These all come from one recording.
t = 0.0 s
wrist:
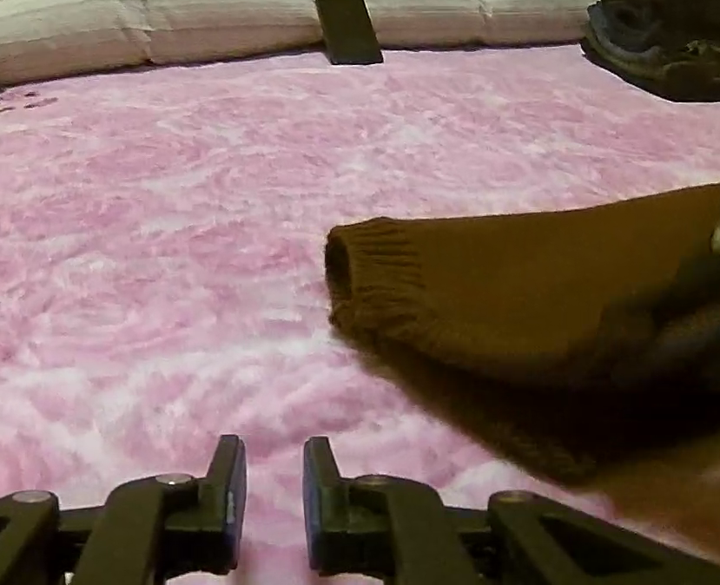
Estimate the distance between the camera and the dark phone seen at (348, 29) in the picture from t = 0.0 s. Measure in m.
The dark phone seen at (348, 29) in the picture from t = 0.0 s sits about 0.903 m away.
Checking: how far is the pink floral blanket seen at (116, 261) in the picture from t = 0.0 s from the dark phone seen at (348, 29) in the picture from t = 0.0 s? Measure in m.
0.678 m
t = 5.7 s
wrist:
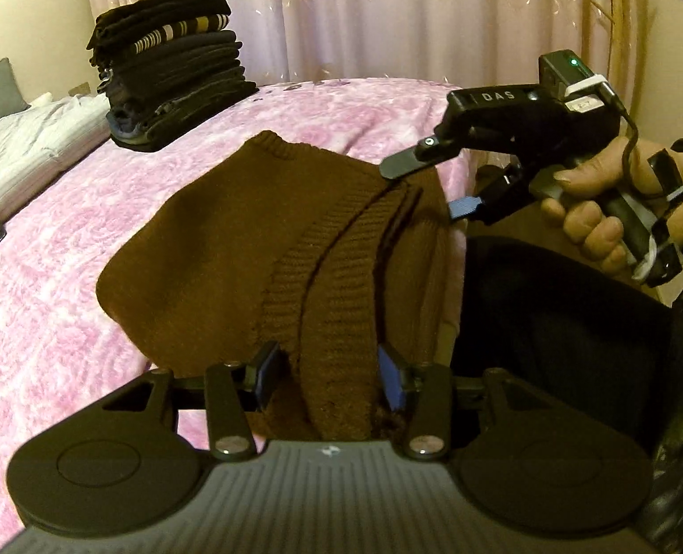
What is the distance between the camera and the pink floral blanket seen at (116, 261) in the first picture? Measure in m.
About 0.346 m.
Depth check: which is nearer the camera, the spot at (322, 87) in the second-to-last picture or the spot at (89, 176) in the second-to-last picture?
Going with the spot at (89, 176) in the second-to-last picture.
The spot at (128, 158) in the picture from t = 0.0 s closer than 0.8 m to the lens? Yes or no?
yes
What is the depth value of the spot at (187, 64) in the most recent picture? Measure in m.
It's 0.578 m away.
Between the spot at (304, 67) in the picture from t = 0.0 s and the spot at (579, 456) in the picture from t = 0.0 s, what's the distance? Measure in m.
It comes to 0.747 m.
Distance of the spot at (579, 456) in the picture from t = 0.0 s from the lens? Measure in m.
Roughly 0.211 m.
